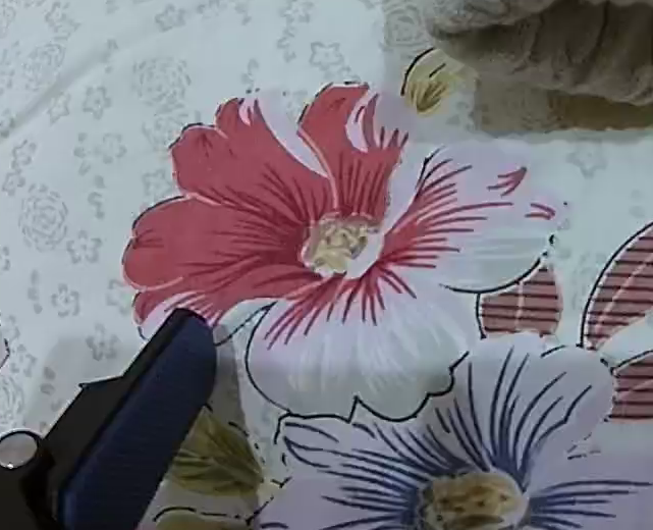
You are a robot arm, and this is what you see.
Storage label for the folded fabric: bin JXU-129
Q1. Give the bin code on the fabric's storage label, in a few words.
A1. Bin JXU-129

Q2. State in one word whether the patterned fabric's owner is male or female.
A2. Unknown

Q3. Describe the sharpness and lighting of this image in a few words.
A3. Slightly soft, dim lighting

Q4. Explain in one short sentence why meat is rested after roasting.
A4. Resting lets the juices redistribute so the meat stays moist when it is cut.

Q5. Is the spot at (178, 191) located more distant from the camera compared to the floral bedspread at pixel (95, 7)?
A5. No

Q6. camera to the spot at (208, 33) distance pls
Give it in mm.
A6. 147

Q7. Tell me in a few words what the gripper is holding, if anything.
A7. Nothing visible in its grip

